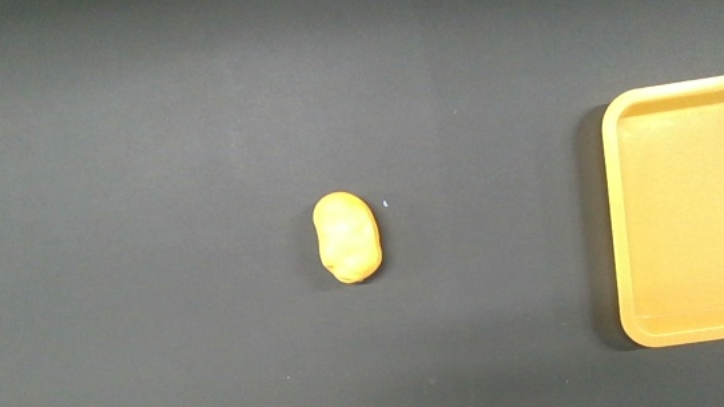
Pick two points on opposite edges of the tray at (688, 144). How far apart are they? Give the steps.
Real size ~ 26.1 cm
Edges: (686, 82), (709, 339)
Apparent size = sqrt((709 - 686)**2 + (339 - 82)**2) = 258 px
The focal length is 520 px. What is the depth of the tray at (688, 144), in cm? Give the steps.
Depth = focal length * real size / apparent size = 520 * 26.1 / 258 = 52.6 cm
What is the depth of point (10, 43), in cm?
55.3
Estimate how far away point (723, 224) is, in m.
0.540
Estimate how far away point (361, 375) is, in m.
0.572
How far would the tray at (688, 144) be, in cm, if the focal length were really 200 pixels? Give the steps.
Depth = focal length * real size / apparent size = 200 * 26.1 / 258 = 20.2 cm
